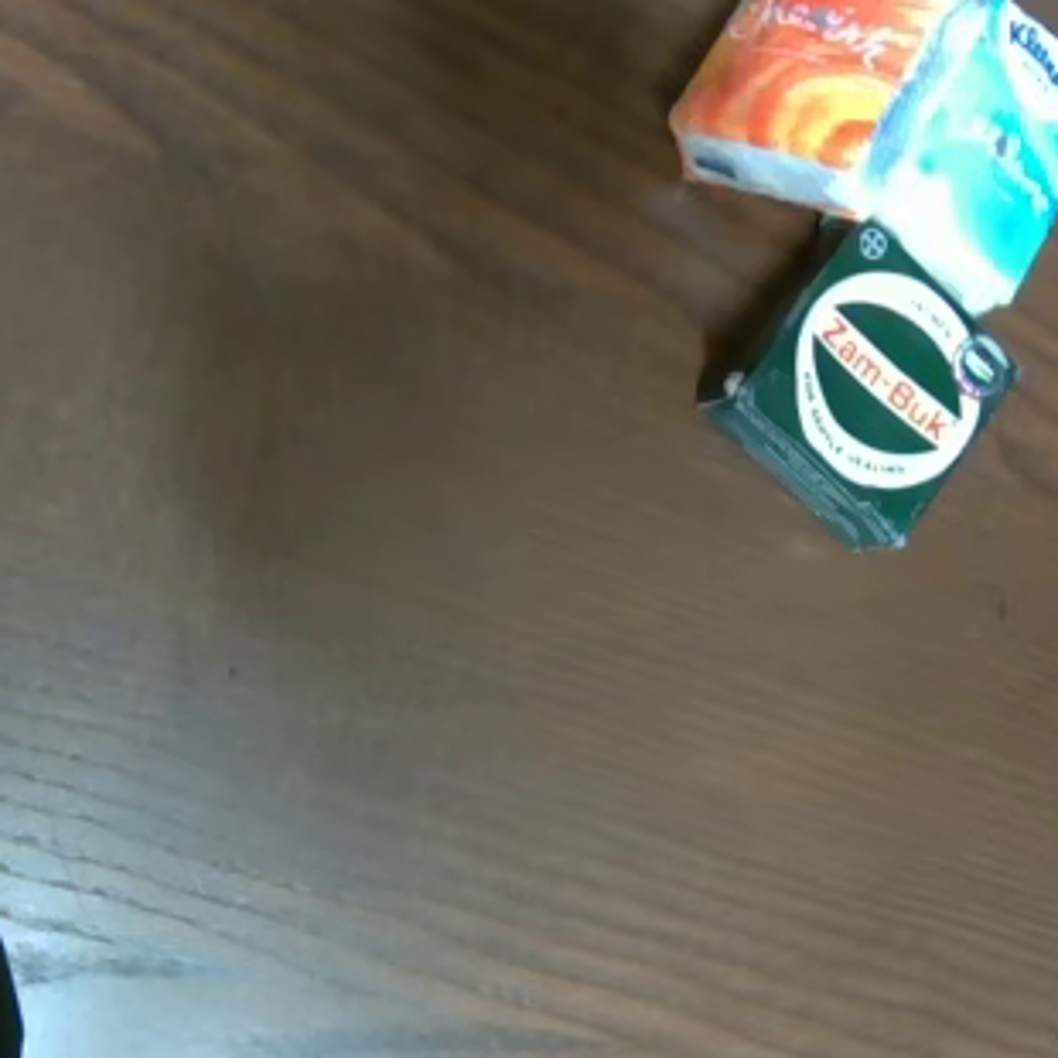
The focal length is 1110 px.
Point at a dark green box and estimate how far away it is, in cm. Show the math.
Pixel: (858, 407)
Edge pixels: (793, 489), (950, 300)
Apparent span = sqrt((950 - 793)**2 + (489 - 300)**2) = 246 px
Real span ~ 6.5 cm
Depth = focal length * real span / apparent span = 1110 * 6.5 / 246 = 29.3 cm
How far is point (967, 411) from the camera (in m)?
0.293
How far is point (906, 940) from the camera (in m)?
0.318
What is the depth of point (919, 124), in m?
0.277
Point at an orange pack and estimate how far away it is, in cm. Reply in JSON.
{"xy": [796, 83], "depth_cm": 26.3}
